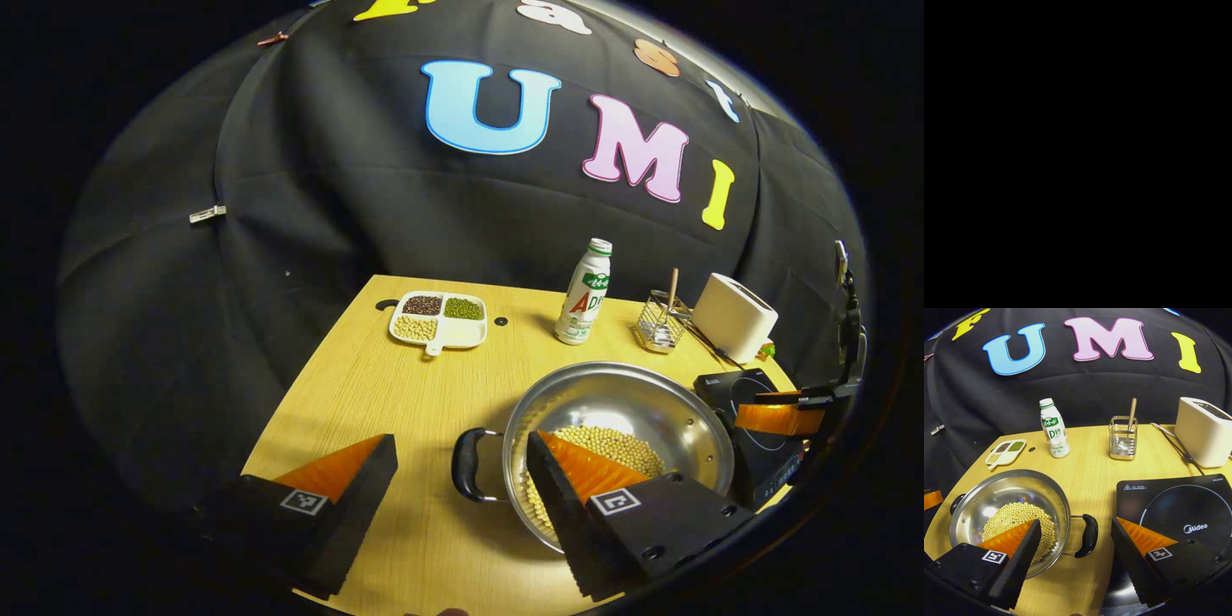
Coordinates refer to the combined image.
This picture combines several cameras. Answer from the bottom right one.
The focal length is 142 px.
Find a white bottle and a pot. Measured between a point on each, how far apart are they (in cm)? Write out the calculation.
White bottle: pixel (1054, 428), depth ~ 40.5 cm
Pot: pixel (1003, 491), depth ~ 33.5 cm
Gap in the image plane ~ 24.0 cm
Depth gap = 40.5 - 33.5 = 7.0 cm
Distance = sqrt(gap in the image plane**2 + depth gap**2) = sqrt(24.0**2 + 7.0**2) = 25.0 cm
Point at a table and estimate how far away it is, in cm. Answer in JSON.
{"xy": [1091, 474], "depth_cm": 39.6}
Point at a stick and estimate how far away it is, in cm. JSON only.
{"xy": [1132, 411], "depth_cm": 39.2}
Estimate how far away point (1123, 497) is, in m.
0.253
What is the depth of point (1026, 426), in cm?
75.4
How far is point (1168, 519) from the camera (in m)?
0.196
